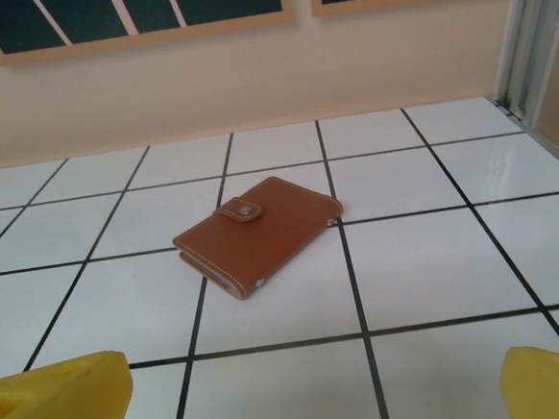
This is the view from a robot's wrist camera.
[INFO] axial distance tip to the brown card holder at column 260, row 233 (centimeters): 17.2
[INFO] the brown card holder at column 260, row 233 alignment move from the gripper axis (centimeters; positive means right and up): (-3.6, -5.0)
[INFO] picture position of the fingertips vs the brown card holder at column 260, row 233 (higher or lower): lower
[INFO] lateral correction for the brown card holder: left
